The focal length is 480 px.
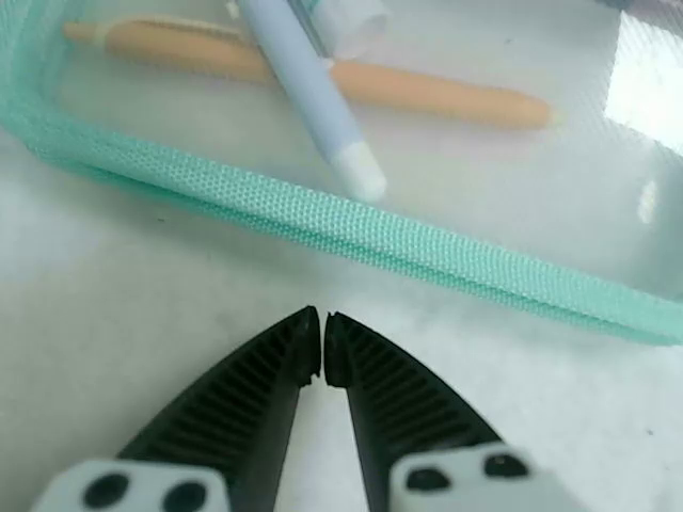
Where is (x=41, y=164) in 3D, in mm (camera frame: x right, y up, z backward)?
(-105, 31, -162)

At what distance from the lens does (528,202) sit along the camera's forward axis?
0.179m

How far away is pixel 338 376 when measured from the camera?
12.7cm

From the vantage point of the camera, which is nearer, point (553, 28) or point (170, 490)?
point (170, 490)

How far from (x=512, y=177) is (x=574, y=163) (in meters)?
0.024

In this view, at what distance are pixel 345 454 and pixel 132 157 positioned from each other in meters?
0.114

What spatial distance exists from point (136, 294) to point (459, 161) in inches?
4.83

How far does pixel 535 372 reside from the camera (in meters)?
0.168

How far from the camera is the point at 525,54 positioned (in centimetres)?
18.1

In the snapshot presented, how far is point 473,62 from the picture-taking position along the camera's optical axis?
0.179 m

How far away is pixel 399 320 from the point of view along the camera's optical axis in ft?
0.545

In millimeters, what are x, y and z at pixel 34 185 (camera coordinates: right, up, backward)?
(-107, 24, -161)

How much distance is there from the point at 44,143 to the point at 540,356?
6.65 inches

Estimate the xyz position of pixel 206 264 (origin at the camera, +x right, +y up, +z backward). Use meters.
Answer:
(-0.050, -0.003, -0.163)

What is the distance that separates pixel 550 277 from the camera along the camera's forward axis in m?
0.142

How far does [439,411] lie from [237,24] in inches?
5.70

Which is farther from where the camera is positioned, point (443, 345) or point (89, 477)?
point (443, 345)

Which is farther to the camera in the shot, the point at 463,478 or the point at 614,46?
the point at 614,46

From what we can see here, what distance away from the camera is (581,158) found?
0.182 meters

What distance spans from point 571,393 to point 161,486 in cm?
14.3

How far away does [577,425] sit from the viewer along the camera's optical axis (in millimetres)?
167
